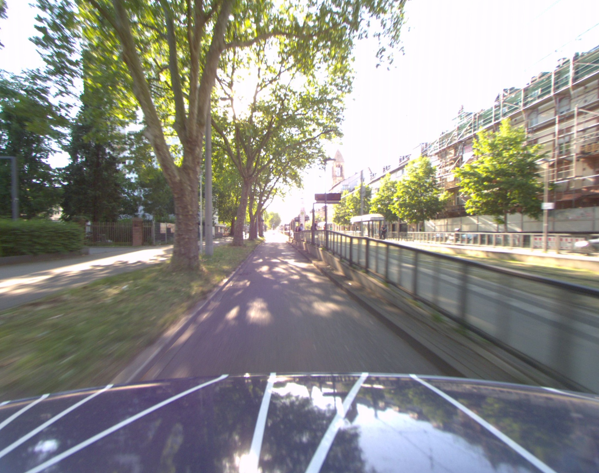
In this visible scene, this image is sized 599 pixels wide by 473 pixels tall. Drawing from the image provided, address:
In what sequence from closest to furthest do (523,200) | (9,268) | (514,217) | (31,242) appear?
(9,268) < (31,242) < (523,200) < (514,217)

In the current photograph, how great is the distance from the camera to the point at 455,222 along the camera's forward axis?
4104 cm

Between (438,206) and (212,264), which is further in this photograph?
(438,206)

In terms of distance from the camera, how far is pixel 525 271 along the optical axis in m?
10.8

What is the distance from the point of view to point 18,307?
466 cm

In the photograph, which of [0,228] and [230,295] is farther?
[0,228]

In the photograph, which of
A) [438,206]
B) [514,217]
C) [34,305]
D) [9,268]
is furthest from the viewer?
[438,206]

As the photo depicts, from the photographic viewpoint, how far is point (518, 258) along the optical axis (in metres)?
13.3

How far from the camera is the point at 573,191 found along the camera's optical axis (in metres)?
27.0

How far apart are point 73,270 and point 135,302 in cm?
560

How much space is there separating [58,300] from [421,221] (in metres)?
54.8

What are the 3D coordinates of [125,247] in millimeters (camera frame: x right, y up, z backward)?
(-12840, -794, -18650)

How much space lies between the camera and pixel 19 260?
9.10m

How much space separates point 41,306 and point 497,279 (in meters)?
11.8

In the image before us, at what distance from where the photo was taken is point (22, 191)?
588 inches

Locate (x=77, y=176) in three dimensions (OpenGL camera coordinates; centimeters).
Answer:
(-1774, 478, -1991)

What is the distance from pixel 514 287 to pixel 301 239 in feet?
56.7

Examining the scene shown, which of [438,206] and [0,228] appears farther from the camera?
[438,206]

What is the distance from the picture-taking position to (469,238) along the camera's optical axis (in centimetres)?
2323

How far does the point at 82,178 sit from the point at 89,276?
672 inches

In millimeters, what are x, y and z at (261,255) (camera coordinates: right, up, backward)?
(-2779, -1315, -18969)

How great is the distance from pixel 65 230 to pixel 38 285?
6.41 m

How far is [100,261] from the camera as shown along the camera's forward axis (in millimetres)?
11413
